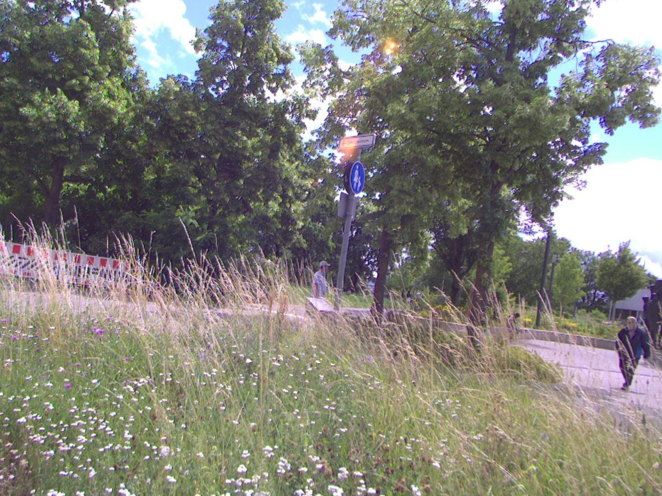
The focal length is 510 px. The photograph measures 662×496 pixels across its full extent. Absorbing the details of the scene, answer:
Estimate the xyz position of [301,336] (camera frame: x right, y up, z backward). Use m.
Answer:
(-0.31, -0.87, -5.13)

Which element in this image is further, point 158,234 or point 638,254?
point 638,254

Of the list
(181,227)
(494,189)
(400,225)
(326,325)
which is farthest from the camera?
(181,227)

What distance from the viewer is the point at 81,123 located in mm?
14585

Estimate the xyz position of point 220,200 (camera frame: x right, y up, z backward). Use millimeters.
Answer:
(-3860, 1580, -17432)

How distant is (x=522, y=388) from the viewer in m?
4.69

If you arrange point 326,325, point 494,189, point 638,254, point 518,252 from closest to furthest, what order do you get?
point 326,325 → point 494,189 → point 638,254 → point 518,252

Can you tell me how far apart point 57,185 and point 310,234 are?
23.1 m

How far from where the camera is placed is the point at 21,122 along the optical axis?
1508cm

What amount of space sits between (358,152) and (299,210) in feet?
45.5

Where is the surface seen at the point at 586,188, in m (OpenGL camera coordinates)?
(12.33, 2.78, -26.42)

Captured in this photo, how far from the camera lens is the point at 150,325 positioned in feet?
16.8

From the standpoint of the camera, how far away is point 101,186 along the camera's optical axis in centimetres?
1869

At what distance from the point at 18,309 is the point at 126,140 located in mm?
13311

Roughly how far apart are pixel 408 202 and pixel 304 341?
5732 millimetres

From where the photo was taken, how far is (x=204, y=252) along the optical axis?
16.3 meters

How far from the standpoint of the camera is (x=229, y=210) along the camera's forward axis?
17.4m

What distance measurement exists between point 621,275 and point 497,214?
25.1 meters

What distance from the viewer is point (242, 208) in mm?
17871

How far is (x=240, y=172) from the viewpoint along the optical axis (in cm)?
1853

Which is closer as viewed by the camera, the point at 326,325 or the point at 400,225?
the point at 326,325

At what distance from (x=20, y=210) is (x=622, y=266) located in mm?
33160

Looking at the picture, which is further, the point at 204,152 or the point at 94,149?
the point at 204,152
